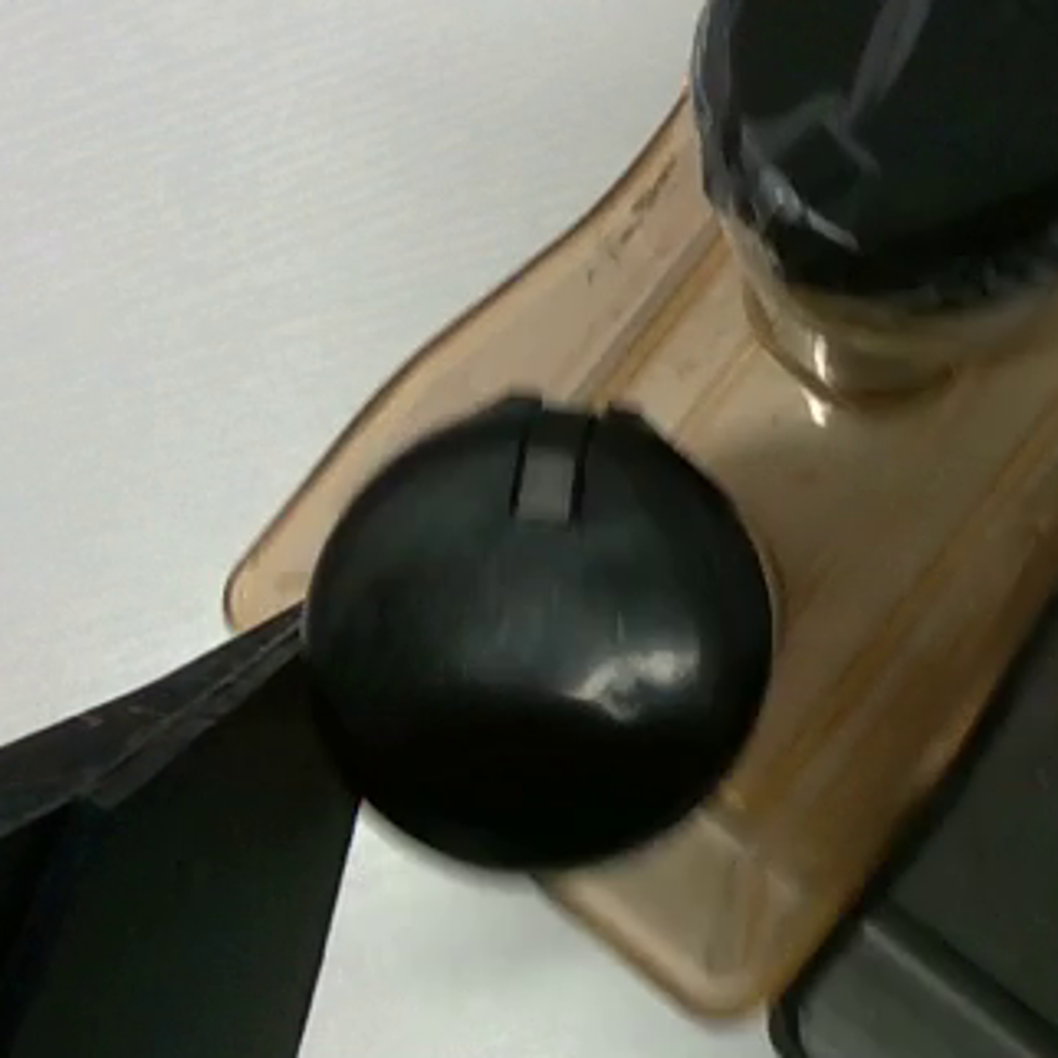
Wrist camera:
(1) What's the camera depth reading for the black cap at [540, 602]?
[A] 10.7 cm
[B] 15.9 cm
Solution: [A]
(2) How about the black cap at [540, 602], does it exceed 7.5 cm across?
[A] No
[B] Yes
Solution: [A]
